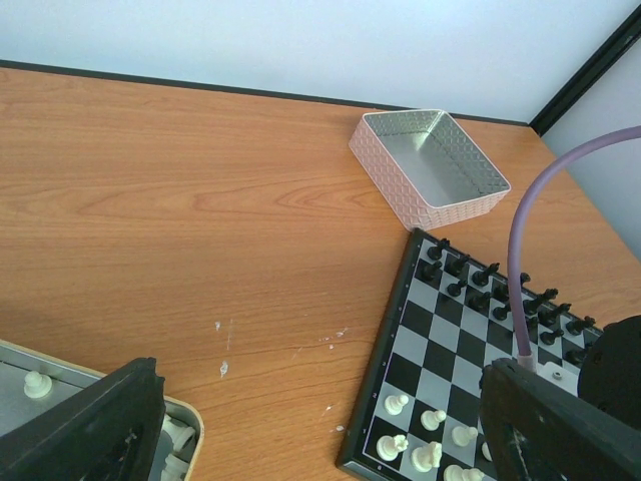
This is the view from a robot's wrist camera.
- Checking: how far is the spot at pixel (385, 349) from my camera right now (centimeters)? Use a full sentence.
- The spot at pixel (385, 349) appears at a camera distance of 36.7 centimeters.
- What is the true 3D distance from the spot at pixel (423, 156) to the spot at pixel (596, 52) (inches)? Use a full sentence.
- The Euclidean distance from the spot at pixel (423, 156) to the spot at pixel (596, 52) measures 17.6 inches.
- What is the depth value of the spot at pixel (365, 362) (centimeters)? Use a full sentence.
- Measured from the camera, the spot at pixel (365, 362) is 37.0 centimeters away.
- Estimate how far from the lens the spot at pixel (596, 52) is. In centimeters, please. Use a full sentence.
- The distance from the camera to the spot at pixel (596, 52) is 72.9 centimeters.
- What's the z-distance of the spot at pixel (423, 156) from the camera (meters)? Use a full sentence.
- The spot at pixel (423, 156) lies at roughly 0.600 meters from the camera.
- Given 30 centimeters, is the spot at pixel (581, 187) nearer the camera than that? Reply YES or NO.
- NO.
